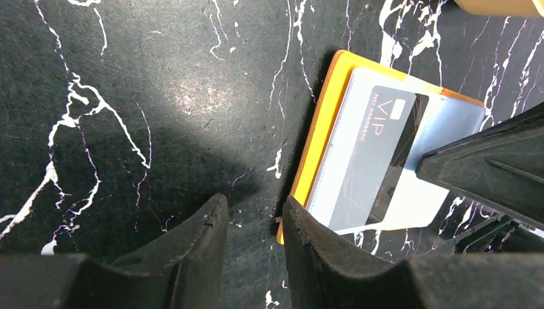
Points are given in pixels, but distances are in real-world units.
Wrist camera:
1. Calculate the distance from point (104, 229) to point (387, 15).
6.5 inches.
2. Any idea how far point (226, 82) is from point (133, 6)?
1.7 inches.
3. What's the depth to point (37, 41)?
3.6 inches.
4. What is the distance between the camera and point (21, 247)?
4.2 inches.
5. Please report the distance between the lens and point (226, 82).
5.1 inches.
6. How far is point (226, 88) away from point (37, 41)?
2.5 inches.
